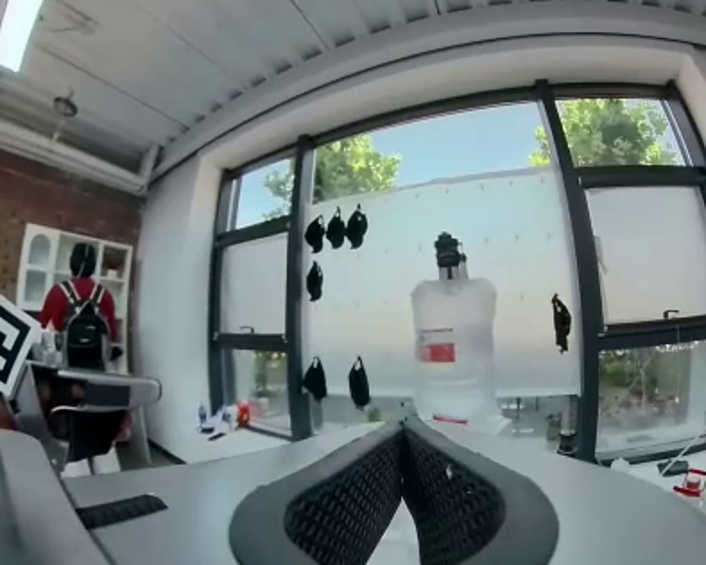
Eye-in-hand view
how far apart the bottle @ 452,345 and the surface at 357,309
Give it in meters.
0.947 m
